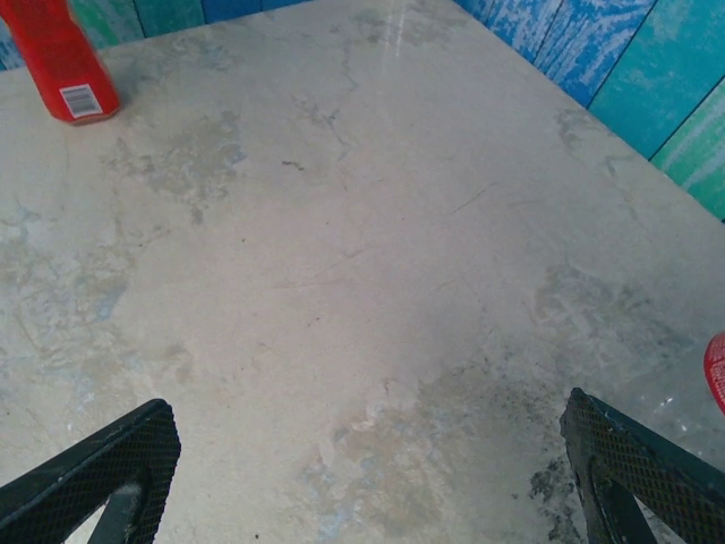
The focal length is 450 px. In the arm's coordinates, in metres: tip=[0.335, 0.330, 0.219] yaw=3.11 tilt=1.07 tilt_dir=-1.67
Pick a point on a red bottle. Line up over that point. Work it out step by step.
Red bottle: at (71, 78)
Spot straight below the gripper: (333, 509)
Offset right in the picture ≈ -0.245 m
Offset up in the picture ≈ 0.327 m
Picture right, in the arm's axes = (cos(yaw), sin(yaw)) = (cos(3.11), sin(3.11)) = (-1.000, 0.032)
Picture up, in the arm's axes = (-sin(yaw), cos(yaw)) = (-0.032, -1.000)
Move = offset right × picture right + offset up × picture up = -0.245 × (-1.000, 0.032) + 0.327 × (-0.032, -1.000) = (0.235, -0.335) m
Target = tip + move = (0.335, 0.330) + (0.235, -0.335) = (0.570, -0.005) m
Distance to move = √(0.235² + (-0.335)²) = 0.409 m
Lined up before the move (within 0.02 m)? 0.409 ≥ 0.02, so no
